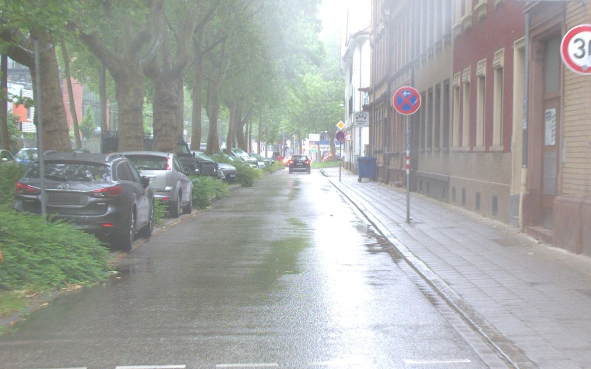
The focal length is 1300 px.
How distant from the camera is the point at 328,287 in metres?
15.6

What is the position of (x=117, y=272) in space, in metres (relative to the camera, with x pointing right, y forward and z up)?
(-2.33, 17.00, -1.14)

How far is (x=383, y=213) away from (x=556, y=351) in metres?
22.1

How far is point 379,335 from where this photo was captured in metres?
11.6

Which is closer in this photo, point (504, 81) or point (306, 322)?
point (306, 322)

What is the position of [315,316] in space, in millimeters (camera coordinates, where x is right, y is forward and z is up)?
(199, 13077, -1316)

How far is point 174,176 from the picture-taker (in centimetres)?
2903

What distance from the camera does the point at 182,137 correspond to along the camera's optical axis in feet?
146

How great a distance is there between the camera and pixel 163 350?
10.7 m

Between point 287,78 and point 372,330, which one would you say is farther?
point 287,78

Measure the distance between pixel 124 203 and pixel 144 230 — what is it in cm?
110

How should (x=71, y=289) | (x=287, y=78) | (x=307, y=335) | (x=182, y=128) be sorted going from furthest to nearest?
(x=287, y=78)
(x=182, y=128)
(x=71, y=289)
(x=307, y=335)

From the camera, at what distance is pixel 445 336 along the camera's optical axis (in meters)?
11.6

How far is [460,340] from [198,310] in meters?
3.18

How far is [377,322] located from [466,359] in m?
2.35

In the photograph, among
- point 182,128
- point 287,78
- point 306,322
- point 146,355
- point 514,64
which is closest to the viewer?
point 146,355

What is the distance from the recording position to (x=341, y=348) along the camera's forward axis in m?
10.9

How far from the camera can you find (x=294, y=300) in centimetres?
1427

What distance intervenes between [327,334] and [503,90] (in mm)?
17080

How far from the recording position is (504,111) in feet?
90.9

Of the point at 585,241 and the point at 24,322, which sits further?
the point at 585,241

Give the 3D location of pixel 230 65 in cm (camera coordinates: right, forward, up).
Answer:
(-356, 7176, 651)

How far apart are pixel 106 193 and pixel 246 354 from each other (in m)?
9.26
